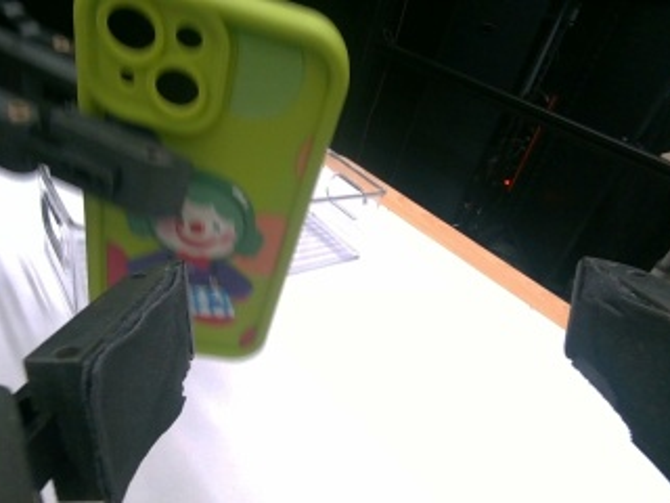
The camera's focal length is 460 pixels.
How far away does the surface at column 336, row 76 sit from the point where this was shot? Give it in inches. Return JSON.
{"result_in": 5.0}
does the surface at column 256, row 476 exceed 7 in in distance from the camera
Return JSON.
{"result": true}
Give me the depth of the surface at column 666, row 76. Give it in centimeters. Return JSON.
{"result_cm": 128.0}
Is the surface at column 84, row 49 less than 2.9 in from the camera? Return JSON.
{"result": false}
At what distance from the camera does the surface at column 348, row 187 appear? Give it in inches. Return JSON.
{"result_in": 22.7}
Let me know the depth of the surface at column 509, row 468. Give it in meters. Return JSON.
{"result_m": 0.281}
